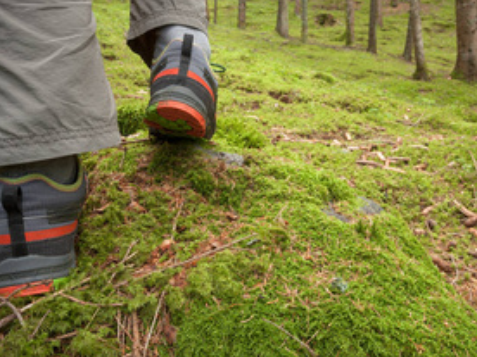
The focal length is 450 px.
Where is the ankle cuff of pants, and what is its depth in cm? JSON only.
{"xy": [35, 147], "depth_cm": 42.1}
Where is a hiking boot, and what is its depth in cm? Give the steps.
Pixel: (28, 231)
Opposite edges: (2, 295), (78, 162)
Size in pixels = sqrt((78 - 2)^2 + (295 - 162)^2) = 153 px
True size: about 14.3 cm
Depth = focal length * true size / size in pixels = 450 * 14.3 / 153 = 42.1 cm
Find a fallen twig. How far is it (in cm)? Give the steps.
Pixel: (194, 257)
Opposite edges: (121, 283), (254, 235)
Size in pixels = sqrt((254 - 121)^2 + (283 - 235)^2) = 141 px
True size: about 14.7 cm
Depth = focal length * true size / size in pixels = 450 * 14.7 / 141 = 46.9 cm
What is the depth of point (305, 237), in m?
0.53
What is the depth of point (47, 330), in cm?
38.4
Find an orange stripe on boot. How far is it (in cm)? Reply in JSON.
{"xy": [30, 235], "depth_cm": 42.3}
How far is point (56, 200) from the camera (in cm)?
44.2
